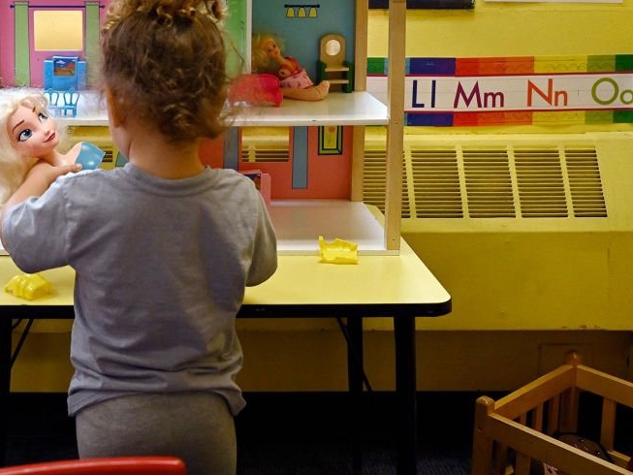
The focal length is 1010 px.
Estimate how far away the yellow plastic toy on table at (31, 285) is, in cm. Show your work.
Endpoints: (4, 288), (53, 288)
Physical size ≈ 9.2 cm
Size in pixels = 53 - 4 = 49 px
Distance from the camera = focal length * physical size / size in pixels = 1010 * 9.2 / 49 = 189.6 cm
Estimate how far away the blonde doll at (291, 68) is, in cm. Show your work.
Endpoints: (254, 37), (326, 96)
Physical size ≈ 21.9 cm
Size in pixels = sqrt((326 - 254)^2 + (96 - 37)^2) = 93 px
Distance from the camera = focal length * physical size / size in pixels = 1010 * 21.9 / 93 = 237.8 cm
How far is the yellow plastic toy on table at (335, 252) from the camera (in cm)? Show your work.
Endpoints: (318, 249), (358, 253)
Physical size ≈ 8.3 cm
Size in pixels = sqrt((358 - 318)^2 + (253 - 249)^2) = 40 px
Distance from the camera = focal length * physical size / size in pixels = 1010 * 8.3 / 40 = 209.6 cm
